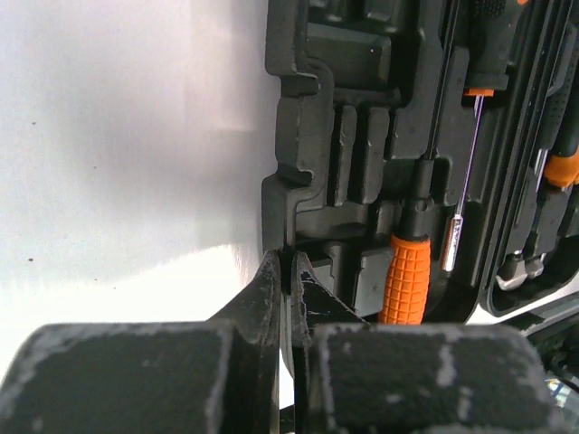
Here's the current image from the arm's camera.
Question: Tell me the distance between the camera and the spot at pixel (71,398).
a. 49mm
b. 30mm
Answer: b

Question: depth check: the spot at pixel (263,177) vs the spot at pixel (134,99), which is farther
a. the spot at pixel (134,99)
b. the spot at pixel (263,177)
Answer: b

Question: depth from camera for the spot at pixel (91,72)
a. 237mm
b. 116mm
c. 57mm
Answer: b

Question: Tell me which of the spot at pixel (216,130) and the spot at pixel (379,271) sits nearer to the lens.
a. the spot at pixel (379,271)
b. the spot at pixel (216,130)
Answer: b

Question: Find the depth of the spot at pixel (128,108).
a. 65mm
b. 34mm
c. 125mm
Answer: c

